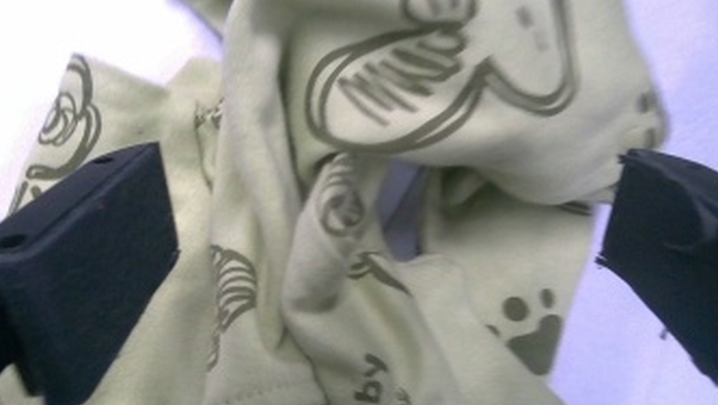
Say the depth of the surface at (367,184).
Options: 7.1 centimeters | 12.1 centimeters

12.1 centimeters

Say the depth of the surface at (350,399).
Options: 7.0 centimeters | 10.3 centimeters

10.3 centimeters

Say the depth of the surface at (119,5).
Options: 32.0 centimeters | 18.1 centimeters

18.1 centimeters

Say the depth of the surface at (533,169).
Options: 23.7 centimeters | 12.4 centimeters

12.4 centimeters

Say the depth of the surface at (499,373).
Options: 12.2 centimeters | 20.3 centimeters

12.2 centimeters

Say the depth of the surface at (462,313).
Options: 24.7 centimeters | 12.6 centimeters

12.6 centimeters

